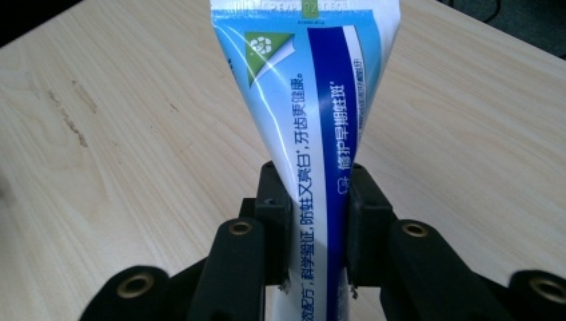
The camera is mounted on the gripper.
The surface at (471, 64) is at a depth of 0.241 metres.
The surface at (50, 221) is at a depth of 0.229 metres.
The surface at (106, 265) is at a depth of 0.208 metres.
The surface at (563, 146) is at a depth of 0.203 metres.
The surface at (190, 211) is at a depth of 0.217 metres.
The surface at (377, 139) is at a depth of 0.224 metres.
